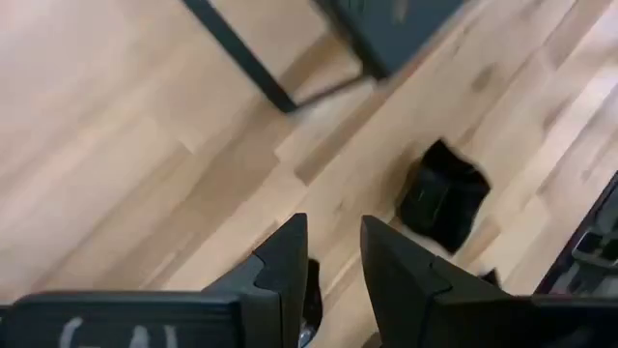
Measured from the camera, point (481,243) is 35.7 cm away.
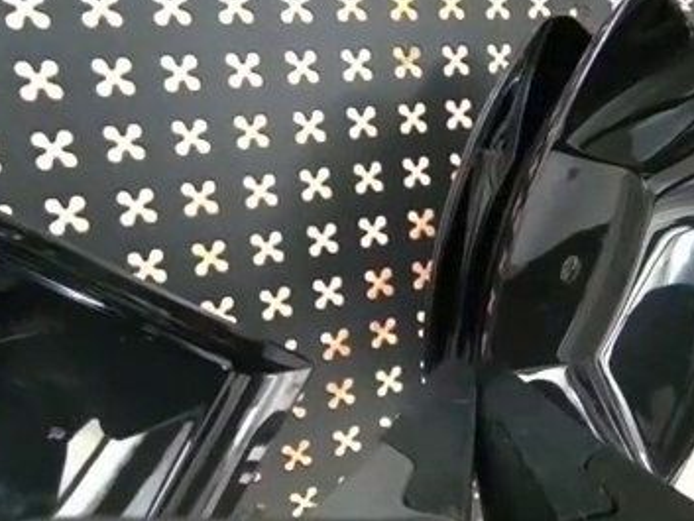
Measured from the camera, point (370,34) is 12.8 cm away.
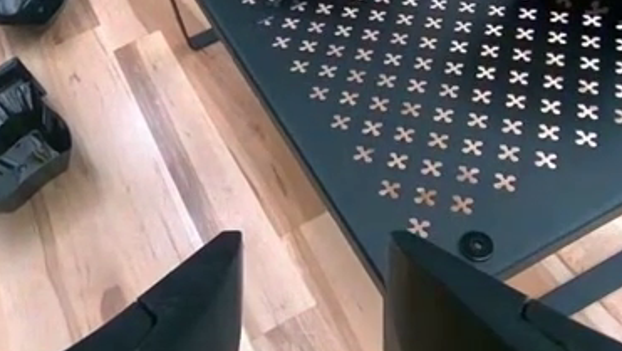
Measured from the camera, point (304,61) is 21.3 cm away.
